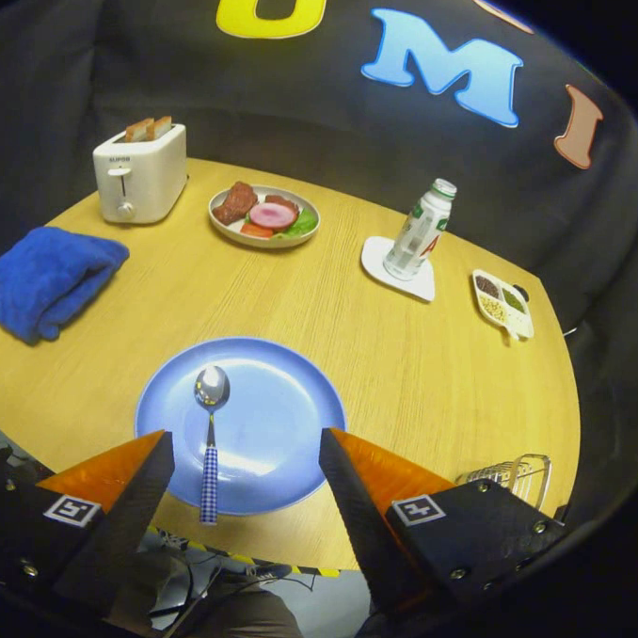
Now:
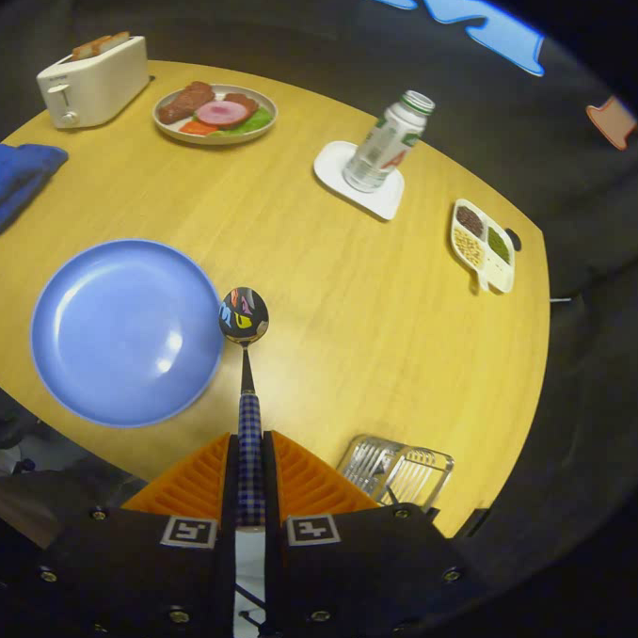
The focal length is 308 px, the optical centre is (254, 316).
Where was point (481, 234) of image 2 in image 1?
[498, 296]
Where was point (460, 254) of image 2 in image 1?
[489, 316]
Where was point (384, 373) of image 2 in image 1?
[466, 425]
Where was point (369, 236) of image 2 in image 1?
[420, 317]
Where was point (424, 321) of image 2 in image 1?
[481, 377]
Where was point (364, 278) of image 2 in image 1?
[429, 352]
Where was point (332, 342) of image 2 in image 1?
[423, 409]
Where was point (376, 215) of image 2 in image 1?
[420, 298]
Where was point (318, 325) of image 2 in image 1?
[408, 397]
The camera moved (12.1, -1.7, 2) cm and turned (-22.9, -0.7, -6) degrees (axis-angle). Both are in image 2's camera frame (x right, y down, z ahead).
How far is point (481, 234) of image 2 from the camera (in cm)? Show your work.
Same point in image 1: (498, 296)
Lens distortion: too large to triangulate
Estimated depth ≈ 41.0 cm
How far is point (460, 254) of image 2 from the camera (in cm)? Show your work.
Same point in image 1: (489, 316)
Lens distortion: too large to triangulate
Estimated depth ≈ 38.9 cm
